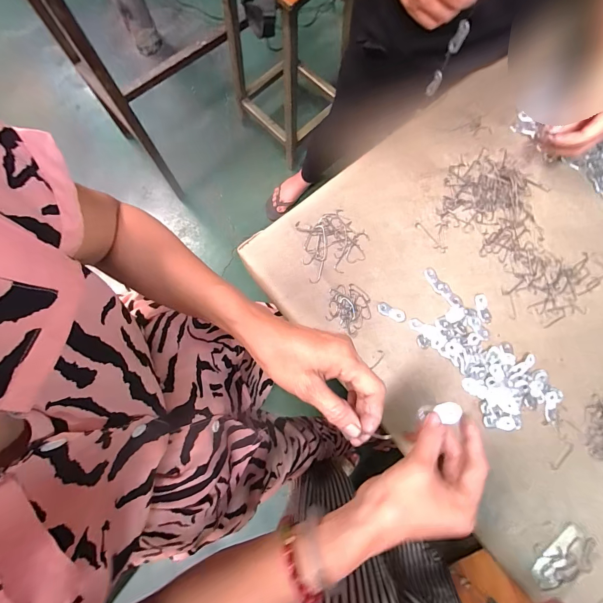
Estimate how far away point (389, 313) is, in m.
0.437
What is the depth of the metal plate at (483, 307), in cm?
44.5
